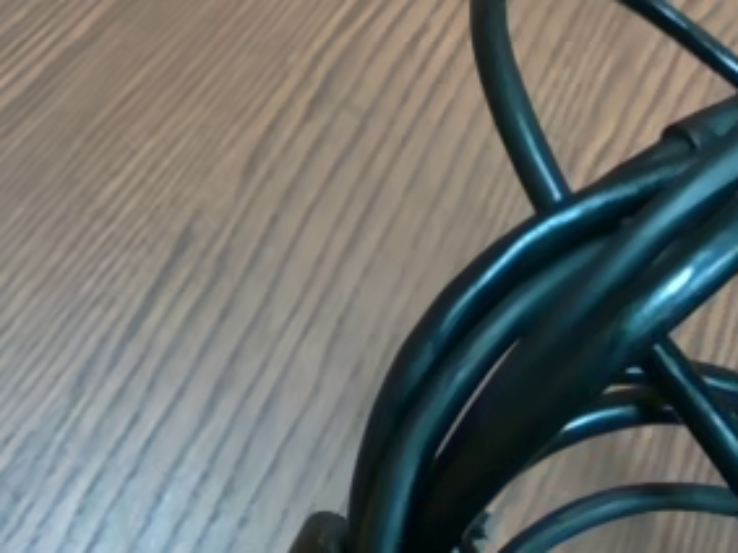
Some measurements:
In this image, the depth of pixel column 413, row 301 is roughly 0.320 m.
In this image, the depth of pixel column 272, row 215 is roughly 0.330 m.
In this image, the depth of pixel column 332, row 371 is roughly 0.304 m.
